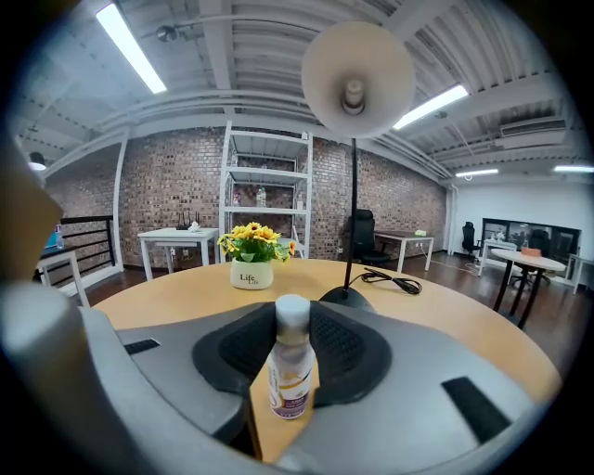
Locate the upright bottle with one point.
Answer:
[289,370]

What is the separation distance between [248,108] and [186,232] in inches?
76.87

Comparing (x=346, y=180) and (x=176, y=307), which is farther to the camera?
(x=346, y=180)

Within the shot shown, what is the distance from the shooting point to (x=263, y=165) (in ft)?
5.969

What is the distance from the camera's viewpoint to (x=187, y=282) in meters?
0.356

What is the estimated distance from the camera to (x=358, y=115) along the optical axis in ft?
0.527

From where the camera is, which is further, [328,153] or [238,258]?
[328,153]

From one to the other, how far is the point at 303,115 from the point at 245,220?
74.57 inches

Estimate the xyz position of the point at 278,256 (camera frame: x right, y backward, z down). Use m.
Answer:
(-0.038, -0.363, 0.066)

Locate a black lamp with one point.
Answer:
[357, 70]

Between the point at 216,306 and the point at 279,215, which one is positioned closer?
the point at 216,306

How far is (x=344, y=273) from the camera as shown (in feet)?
1.654

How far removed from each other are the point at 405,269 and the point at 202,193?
12.963 ft

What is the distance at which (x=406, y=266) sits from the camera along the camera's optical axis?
2.511 meters

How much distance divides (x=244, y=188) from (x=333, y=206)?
150.9cm

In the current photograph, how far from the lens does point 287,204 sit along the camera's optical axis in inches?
86.30

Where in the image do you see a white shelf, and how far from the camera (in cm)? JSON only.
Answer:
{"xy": [266, 211], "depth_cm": 150.1}

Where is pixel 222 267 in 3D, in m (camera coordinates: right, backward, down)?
(-0.279, -0.507, 0.143)

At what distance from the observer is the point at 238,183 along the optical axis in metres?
1.954

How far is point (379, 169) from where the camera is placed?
8.496ft

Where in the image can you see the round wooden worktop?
(445,321)
